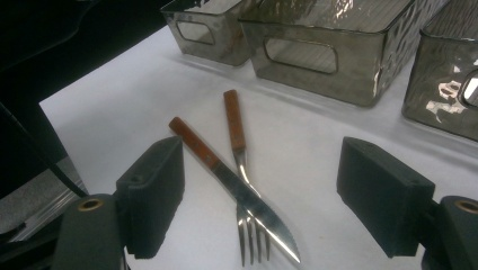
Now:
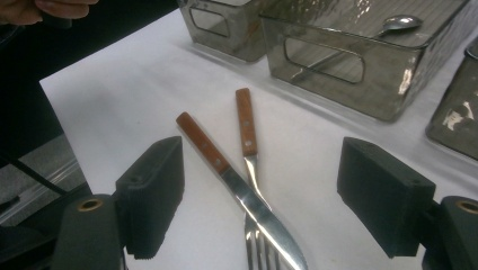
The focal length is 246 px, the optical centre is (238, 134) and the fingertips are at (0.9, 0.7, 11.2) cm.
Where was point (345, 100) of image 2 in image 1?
[326, 91]
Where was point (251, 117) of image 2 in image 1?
[239, 115]
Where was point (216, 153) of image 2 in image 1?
[207, 151]
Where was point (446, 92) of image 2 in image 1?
[412, 72]
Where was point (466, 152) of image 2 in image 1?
[440, 126]
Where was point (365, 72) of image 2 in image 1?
[339, 62]
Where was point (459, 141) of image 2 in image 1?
[432, 117]
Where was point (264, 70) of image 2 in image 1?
[249, 72]
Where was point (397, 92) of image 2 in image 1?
[371, 78]
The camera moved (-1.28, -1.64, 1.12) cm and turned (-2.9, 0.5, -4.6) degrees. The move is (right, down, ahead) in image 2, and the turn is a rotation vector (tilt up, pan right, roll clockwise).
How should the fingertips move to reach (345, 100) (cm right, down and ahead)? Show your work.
Match in image 1: (326, 91)
Lens distortion: small
Without the rotation = (326, 91) rotated by (2.9, -0.5, 4.6) degrees = (328, 85)
Parallax in x = 328 - 345 = -17 px
Pixels from centre = 328 - 238 = 90 px
Depth = (focal length × move right - pixels from centre × move ahead) / parallax = (246 × (-1.28) - 90 × 1.12) / (-17) = (-314.88 - 100.8) / (-17) = -415.68 / (-17) = 24.5 cm
Right of the camera = (x - centre x) × depth / focal length = (345 - 238) × 24.5 / 246 = 10.7 cm
Down from the camera = (y - centre y) × depth / focal length = (100 - 134) × 24.5 / 246 = -3.4 cm
Offset = (right, down, depth) - fingertips = (10.7, -3.4, 24.5) - (0.9, 0.7, 11.2) = (9.8, -4.1, 13.3) cm
Between the fingers? no
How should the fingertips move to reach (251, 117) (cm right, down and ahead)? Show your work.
Match in image 1: (239, 115)
Lens distortion: small
Without the rotation = (239, 115) rotated by (2.9, -0.5, 4.6) degrees = (239, 102)
Parallax in y = 102 - 117 = -15 px
Pixels from centre = 102 - 134 = -32 px
Depth = (focal length × move down - pixels from centre × move ahead) / parallax = (246 × (-1.64) - (-32) × 1.12) / (-15) = (-403.44 - (-35.84)) / (-15) = -367.6 / (-15) = 24.5 cm
Right of the camera = (x - centre x) × depth / focal length = (251 - 238) × 24.5 / 246 = 1.3 cm
Down from the camera = (y - centre y) × depth / focal length = (117 - 134) × 24.5 / 246 = -1.7 cm
Offset = (right, down, depth) - fingertips = (1.3, -1.7, 24.5) - (0.9, 0.7, 11.2) = (0.4, -2.4, 13.3) cm
Between the fingers? no
